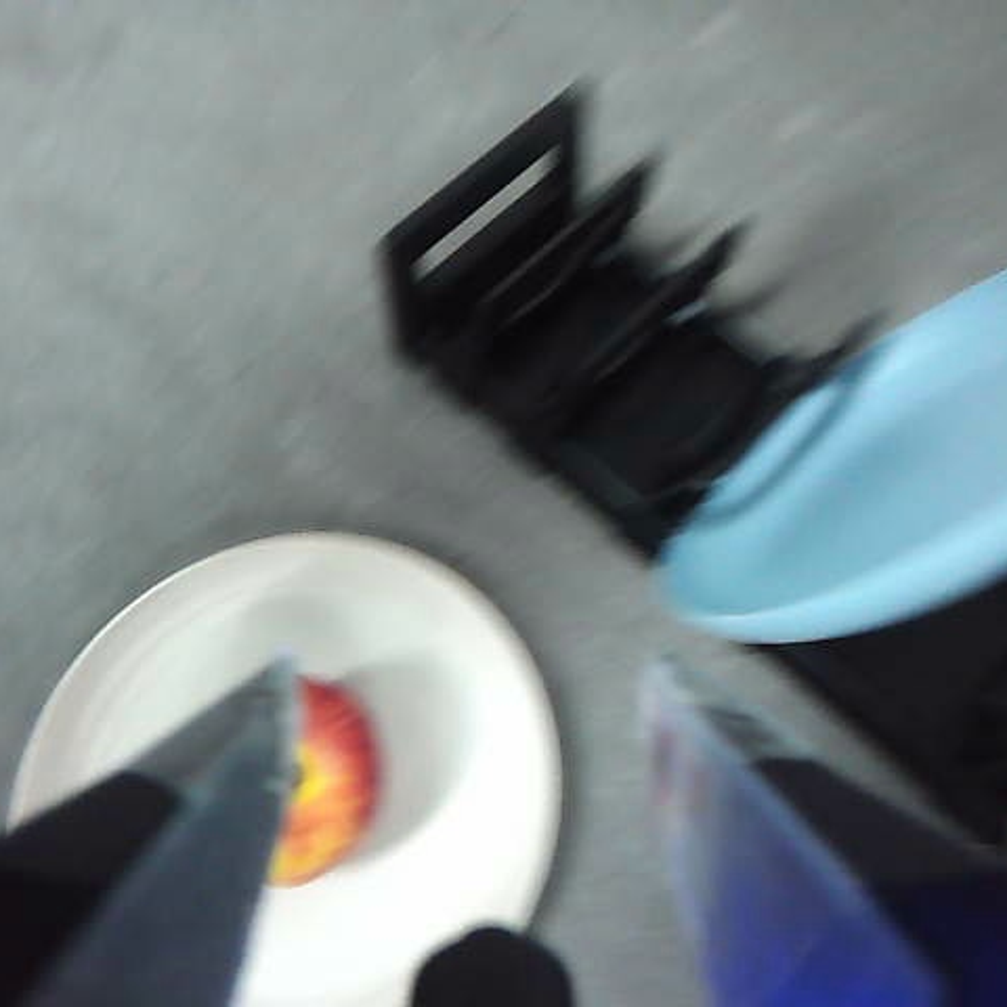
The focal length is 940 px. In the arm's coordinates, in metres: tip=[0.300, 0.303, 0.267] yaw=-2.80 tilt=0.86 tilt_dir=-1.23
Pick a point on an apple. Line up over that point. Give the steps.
Apple: pixel (330, 802)
Going straight down, the gripper lands at: (459, 881)
Gap right in the image ≈ -0.047 m
Gap up in the image ≈ 0.021 m
Image right, in the arm's axes = (cos(yaw), sin(yaw)) = (cos(-2.80), sin(-2.80)) = (-0.942, -0.335)
Image up, in the arm's axes = (-sin(yaw), cos(yaw)) = (0.335, -0.942)
Move = gap right × image right + gap up × image up = -0.047 × (-0.942, -0.335) + 0.021 × (0.335, -0.942) = (0.051, -0.004) m
New position = tip + move = (0.300, 0.303) + (0.051, -0.004) = (0.351, 0.299) m
Length of the move = √(0.051² + (-0.004)²) = 0.051 m
Lined up already (within 0.02 m)? 0.051 ≥ 0.02, so no
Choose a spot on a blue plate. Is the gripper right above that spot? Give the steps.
Blue plate: pixel (966, 445)
Going straight down, the gripper lands at: (459, 881)
Gap right in the image ≈ 0.142 m
Gap up in the image ≈ 0.104 m
Image right, in the arm's axes = (cos(yaw), sin(yaw)) = (cos(-2.80), sin(-2.80)) = (-0.942, -0.335)
Image up, in the arm's axes = (-sin(yaw), cos(yaw)) = (0.335, -0.942)
Move = gap right × image right + gap up × image up = 0.142 × (-0.942, -0.335) + 0.104 × (0.335, -0.942) = (-0.099, -0.146) m
New position = tip + move = (0.300, 0.303) + (-0.099, -0.146) = (0.201, 0.157) m
Length of the move = √((-0.099)² + (-0.146)²) = 0.176 m
Lined up (within 0.02 m)? 0.176 ≥ 0.02, so no
